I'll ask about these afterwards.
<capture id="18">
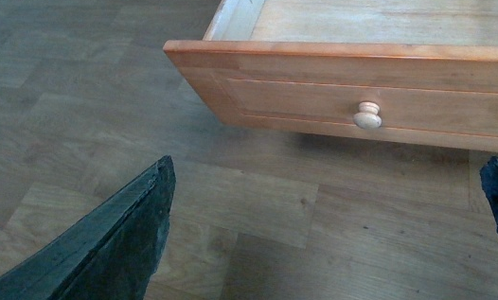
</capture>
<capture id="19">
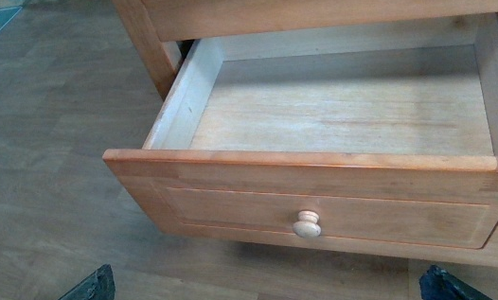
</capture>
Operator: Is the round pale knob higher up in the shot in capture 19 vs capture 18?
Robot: no
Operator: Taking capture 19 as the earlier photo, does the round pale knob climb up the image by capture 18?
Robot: yes
